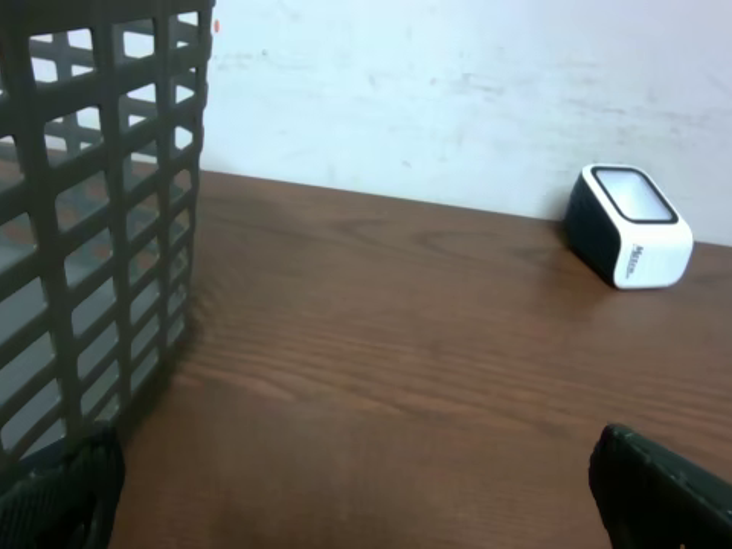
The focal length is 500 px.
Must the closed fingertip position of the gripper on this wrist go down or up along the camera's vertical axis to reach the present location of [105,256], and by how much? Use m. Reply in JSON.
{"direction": "up", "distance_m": 0.041}

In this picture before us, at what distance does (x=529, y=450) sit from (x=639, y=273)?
0.259m

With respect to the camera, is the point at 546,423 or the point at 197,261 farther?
the point at 197,261

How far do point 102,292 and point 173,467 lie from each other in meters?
0.111

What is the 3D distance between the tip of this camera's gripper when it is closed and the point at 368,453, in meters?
0.204

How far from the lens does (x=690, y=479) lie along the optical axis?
0.237 feet

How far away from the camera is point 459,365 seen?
0.364 m

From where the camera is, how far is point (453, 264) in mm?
488

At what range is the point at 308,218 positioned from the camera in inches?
20.65

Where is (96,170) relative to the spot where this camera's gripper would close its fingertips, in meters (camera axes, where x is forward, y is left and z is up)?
(0.071, 0.089, 0.070)

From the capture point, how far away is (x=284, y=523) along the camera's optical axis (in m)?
0.244

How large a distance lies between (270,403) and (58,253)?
0.178 meters

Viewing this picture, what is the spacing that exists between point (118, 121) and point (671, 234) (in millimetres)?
471

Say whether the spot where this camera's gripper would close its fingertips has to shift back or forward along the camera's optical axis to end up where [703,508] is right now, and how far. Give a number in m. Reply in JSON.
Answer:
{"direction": "back", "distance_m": 0.027}

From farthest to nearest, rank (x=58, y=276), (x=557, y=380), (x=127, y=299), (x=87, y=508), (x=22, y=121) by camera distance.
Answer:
(x=557, y=380)
(x=127, y=299)
(x=58, y=276)
(x=22, y=121)
(x=87, y=508)

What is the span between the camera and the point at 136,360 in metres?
0.240

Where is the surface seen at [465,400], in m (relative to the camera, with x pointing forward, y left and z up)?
(0.335, -0.067, -0.085)

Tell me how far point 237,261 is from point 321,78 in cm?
24.4

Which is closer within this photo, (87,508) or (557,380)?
(87,508)

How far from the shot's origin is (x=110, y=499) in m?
0.092

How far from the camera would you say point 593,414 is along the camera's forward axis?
34.2cm

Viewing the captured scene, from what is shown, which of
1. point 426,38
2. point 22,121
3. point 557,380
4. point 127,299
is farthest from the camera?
point 426,38

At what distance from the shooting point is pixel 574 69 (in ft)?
1.746

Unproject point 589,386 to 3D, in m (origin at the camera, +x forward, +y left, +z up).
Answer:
(0.364, -0.163, -0.082)

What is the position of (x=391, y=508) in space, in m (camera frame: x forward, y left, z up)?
(0.260, -0.013, -0.123)

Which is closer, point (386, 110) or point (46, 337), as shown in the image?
point (46, 337)

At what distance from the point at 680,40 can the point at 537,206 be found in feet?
0.721
